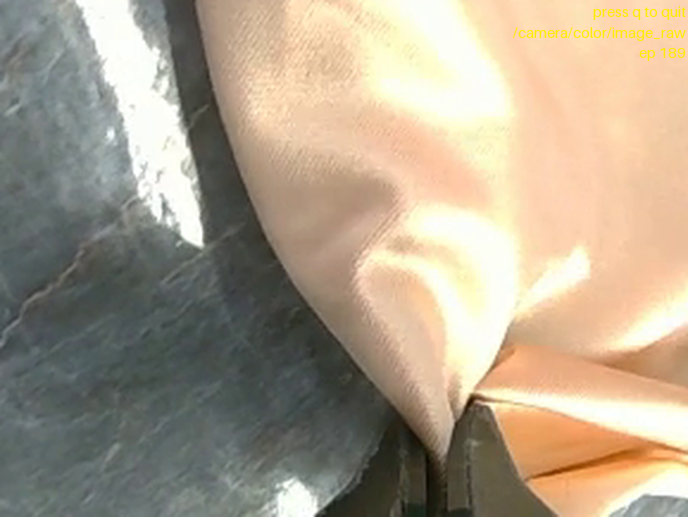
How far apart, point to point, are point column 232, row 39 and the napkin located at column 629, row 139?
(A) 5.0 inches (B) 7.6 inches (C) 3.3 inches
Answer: C
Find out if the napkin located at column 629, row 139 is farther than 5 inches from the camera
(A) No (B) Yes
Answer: B
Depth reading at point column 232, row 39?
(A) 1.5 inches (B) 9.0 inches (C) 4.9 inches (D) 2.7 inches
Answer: C
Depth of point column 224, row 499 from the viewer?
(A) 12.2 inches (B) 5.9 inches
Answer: B
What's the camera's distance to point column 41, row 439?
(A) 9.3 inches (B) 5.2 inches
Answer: B
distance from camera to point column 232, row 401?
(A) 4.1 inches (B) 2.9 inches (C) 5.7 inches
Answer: C
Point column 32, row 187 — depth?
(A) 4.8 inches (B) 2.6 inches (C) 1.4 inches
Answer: A
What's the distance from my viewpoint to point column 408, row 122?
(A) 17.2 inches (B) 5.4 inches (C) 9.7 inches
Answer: B
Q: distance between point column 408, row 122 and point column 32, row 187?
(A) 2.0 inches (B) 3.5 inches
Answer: A
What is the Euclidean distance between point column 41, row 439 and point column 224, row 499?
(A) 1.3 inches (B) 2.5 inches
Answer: A
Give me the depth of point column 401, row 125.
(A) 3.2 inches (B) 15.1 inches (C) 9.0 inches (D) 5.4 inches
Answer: D
